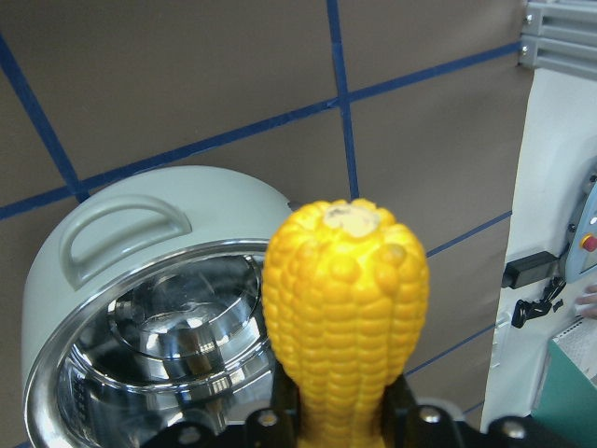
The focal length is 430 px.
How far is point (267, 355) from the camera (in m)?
0.413
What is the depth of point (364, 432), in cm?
13.4
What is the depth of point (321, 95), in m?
0.383
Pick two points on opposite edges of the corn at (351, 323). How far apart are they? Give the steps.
Actual size ≈ 4.5 cm
Opposite edges: (266, 323), (423, 323)
Size in pixels = 423 − 266 = 157 px
